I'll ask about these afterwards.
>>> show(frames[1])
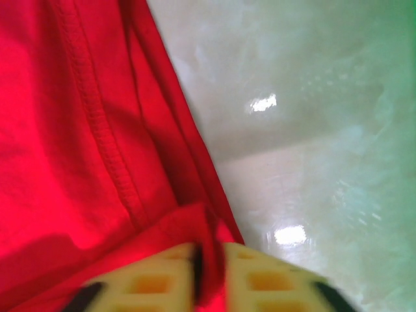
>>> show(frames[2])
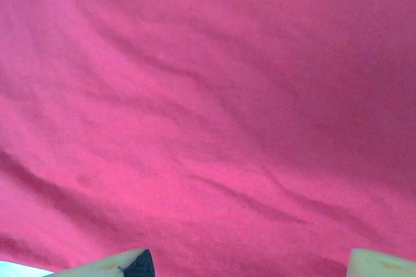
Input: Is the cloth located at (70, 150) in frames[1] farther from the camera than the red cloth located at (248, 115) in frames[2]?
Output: No.
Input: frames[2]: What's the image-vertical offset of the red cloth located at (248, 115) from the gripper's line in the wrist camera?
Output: Up by 2.0 centimetres.
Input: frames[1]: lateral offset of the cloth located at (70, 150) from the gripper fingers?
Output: Left by 5.8 centimetres.
